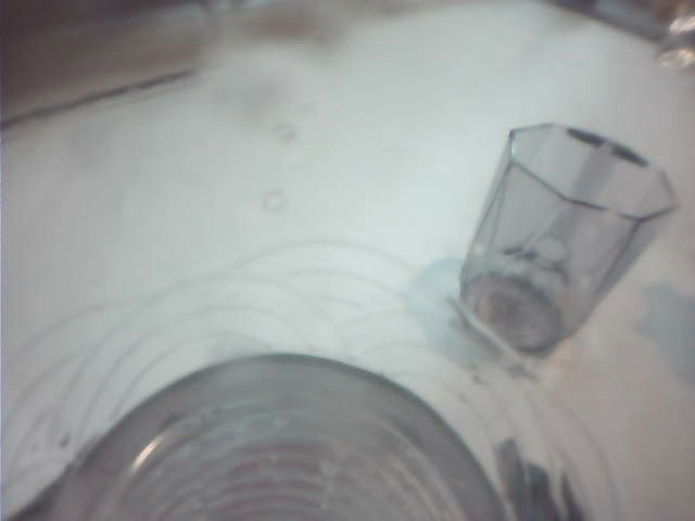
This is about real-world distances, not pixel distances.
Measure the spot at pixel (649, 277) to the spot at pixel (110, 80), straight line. approx. 43.9 cm
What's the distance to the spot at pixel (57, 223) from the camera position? approx. 28.2 cm
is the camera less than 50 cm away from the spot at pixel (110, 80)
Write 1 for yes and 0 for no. 1
